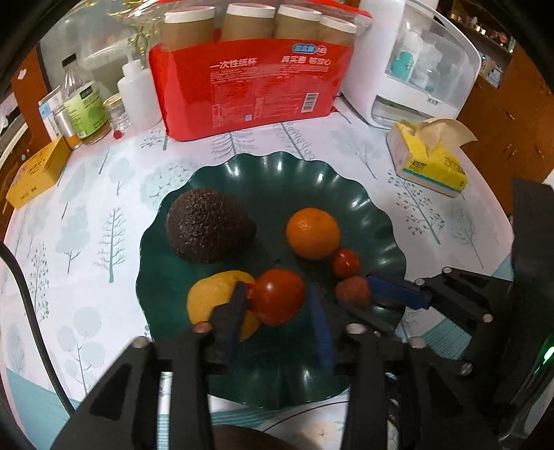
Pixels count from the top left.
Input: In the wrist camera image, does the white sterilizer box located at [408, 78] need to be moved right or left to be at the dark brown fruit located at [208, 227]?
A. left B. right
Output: A
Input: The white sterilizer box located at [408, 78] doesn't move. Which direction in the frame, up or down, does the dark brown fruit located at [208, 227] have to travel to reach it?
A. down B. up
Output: B
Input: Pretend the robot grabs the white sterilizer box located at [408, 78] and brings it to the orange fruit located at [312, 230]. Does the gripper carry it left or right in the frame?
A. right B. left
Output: B
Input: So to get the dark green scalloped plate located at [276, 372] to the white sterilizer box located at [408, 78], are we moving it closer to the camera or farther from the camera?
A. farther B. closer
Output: A
